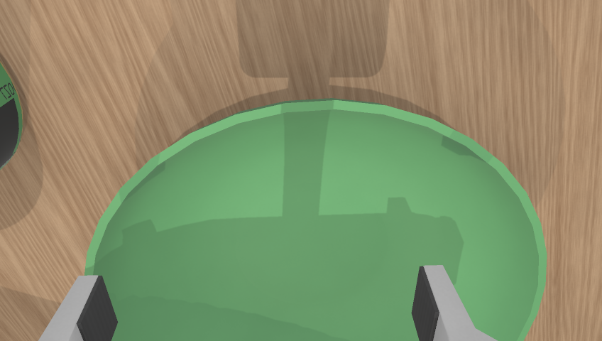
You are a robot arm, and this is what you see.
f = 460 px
the spot at 26,238 forward separation from the fingertips along the gripper's axis: 6.6 cm
distance, fingertips to the bowl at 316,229: 7.3 cm
the spot at 126,65 depth estimate: 17.8 cm
